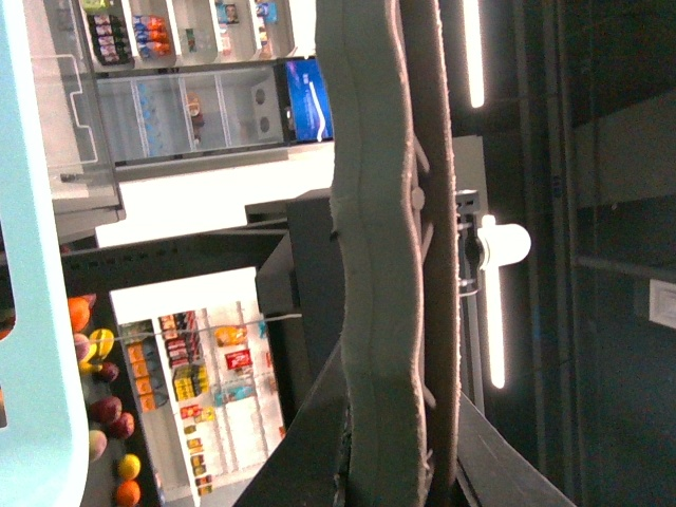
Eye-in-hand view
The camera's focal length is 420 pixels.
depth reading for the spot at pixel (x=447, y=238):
66 millimeters
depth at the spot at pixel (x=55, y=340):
204 millimeters
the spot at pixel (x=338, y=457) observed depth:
65 millimeters
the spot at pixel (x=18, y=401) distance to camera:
202 millimeters
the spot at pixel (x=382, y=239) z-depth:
62 millimeters
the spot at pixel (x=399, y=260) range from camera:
62 millimeters
